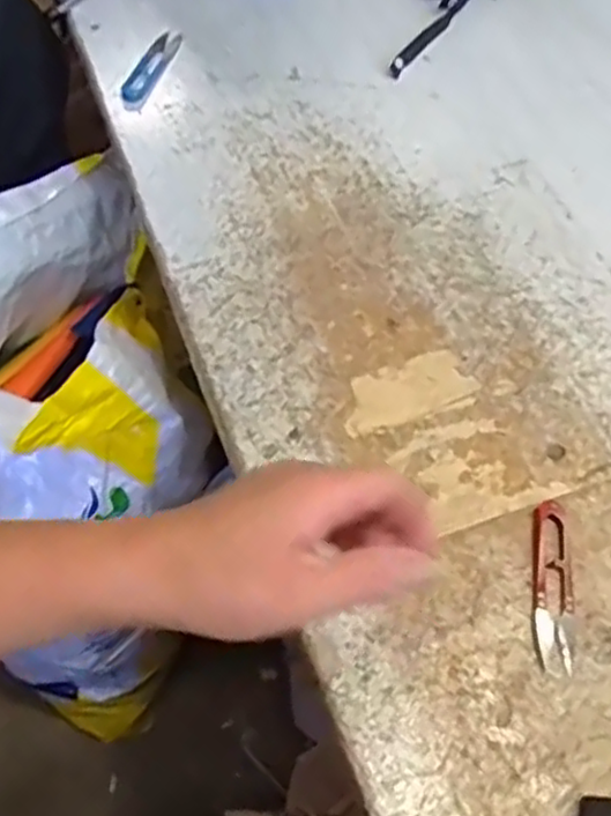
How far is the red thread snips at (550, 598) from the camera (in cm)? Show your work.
Edges: (551, 500), (550, 670)
Real size ≈ 11.5 cm
Size in the image = √((551 − 550)² + (670 − 500)²) = 170 px
Focal length ≈ 770 px
Distance from the camera = focal length × real size ÷ size in the image = 770 × 11.5 ÷ 170 = 52.1 cm
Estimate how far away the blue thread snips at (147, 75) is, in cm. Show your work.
Edges: (175, 32), (126, 108)
Real size ≈ 9.1 cm
Size in the image = √((175 − 126)² + (108 − 32)²) = 90 px
Distance from the camera = focal length × real size ÷ size in the image = 770 × 9.1 ÷ 90 = 77.9 cm
